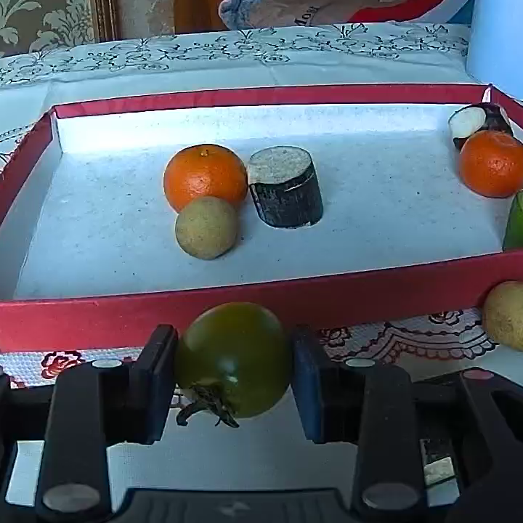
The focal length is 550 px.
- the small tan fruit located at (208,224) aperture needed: 2.8 cm.
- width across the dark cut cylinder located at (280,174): 3.3 cm.
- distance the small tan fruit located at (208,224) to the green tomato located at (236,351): 11.1 cm.
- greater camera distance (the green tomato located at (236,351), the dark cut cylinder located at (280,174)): The dark cut cylinder.
